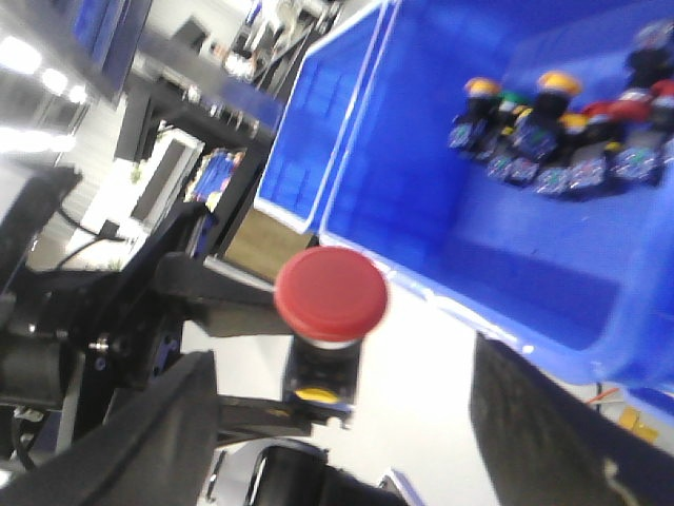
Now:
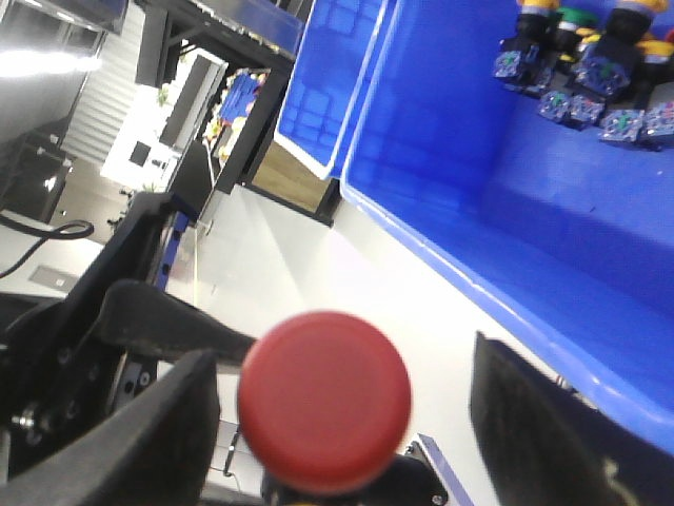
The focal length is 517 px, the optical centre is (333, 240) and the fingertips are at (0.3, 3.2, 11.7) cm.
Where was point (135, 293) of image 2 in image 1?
[182, 261]
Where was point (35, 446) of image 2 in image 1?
[100, 370]
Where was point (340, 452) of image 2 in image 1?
[344, 317]
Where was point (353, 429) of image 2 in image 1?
[351, 305]
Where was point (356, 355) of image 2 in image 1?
[353, 267]
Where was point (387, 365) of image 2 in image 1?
[373, 276]
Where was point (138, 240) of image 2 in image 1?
[176, 233]
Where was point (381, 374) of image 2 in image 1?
[369, 280]
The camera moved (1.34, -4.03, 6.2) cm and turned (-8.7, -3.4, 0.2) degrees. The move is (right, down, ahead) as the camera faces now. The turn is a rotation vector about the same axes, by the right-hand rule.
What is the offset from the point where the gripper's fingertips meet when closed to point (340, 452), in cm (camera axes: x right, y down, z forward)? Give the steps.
In image 1: (344, 317)
Lens distortion: small
With the camera's turn undone = (344, 317) rotated by (8.7, 3.4, -0.2) degrees = (375, 238)
Parallax in y = 238 - 452 = -214 px
Pixels from centre = 238 - 240 = -2 px
Depth = (focal length * move down - pixels from centre * move ahead) / parallax = (517 * (-4.03) - (-2) * 6.2) / (-214) = (-2083.51 - (-12.4)) / (-214) = -2071.11 / (-214) = 9.7 cm
Right of the camera = (x - centre x) * depth / focal length = (340 - 333) * 9.7 / 517 = 0.1 cm
Down from the camera = (y - centre y) * depth / focal length = (452 - 240) * 9.7 / 517 = 4.0 cm
From the fingertips = (right, down, depth) - fingertips = (0.1, 4.0, 9.7) - (0.3, 3.2, 11.7) = (-0.2, 0.8, -2.0) cm
Would the fingertips close on that exact spot? yes
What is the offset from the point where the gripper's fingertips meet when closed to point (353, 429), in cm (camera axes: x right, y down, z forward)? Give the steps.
In image 1: (351, 305)
Lens distortion: small
With the camera's turn undone = (351, 305) rotated by (8.7, 3.4, -0.2) degrees = (382, 226)
Parallax in y = 226 - 429 = -203 px
Pixels from centre = 226 - 240 = -14 px
Depth = (focal length * move down - pixels from centre * move ahead) / parallax = (517 * (-4.03) - (-14) * 6.2) / (-203) = (-2083.51 - (-86.8)) / (-203) = -1996.71 / (-203) = 9.8 cm
Right of the camera = (x - centre x) * depth / focal length = (353 - 333) * 9.8 / 517 = 0.4 cm
Down from the camera = (y - centre y) * depth / focal length = (429 - 240) * 9.8 / 517 = 3.6 cm
From the fingertips = (right, down, depth) - fingertips = (0.4, 3.6, 9.8) - (0.3, 3.2, 11.7) = (0.1, 0.4, -1.9) cm
Would the fingertips close on that exact spot? yes
